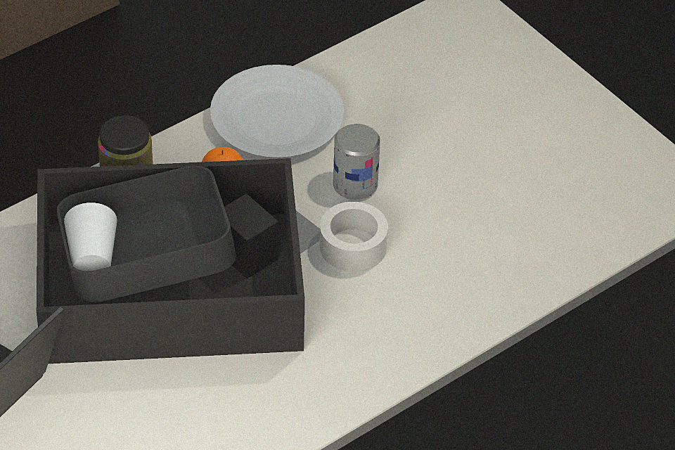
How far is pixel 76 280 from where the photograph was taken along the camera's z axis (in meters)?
3.327

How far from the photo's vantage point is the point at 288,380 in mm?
3373

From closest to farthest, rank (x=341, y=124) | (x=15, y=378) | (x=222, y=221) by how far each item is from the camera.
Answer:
(x=15, y=378) < (x=222, y=221) < (x=341, y=124)

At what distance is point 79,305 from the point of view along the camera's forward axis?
3306 millimetres

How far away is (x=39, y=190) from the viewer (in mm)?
3467

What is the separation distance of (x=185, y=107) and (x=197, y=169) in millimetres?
1496

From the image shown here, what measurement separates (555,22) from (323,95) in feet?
5.023

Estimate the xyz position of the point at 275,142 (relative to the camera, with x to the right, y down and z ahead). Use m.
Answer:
(-0.104, -0.138, 3.719)

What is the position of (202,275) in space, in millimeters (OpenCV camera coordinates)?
(-205, 77, 3354)

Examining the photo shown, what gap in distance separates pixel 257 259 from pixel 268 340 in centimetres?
16.4

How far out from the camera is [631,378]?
175.66 inches

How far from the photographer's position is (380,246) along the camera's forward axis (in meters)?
3.513

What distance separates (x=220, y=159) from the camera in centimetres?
360.0

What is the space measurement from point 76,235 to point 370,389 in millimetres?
502

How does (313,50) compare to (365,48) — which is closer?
(365,48)

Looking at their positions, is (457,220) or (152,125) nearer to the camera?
(457,220)

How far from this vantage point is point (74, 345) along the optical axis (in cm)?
335.7

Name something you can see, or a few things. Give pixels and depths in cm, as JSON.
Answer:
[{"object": "box", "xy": [252, 235], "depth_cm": 344.9}, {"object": "bin", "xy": [156, 233], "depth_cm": 345.3}]
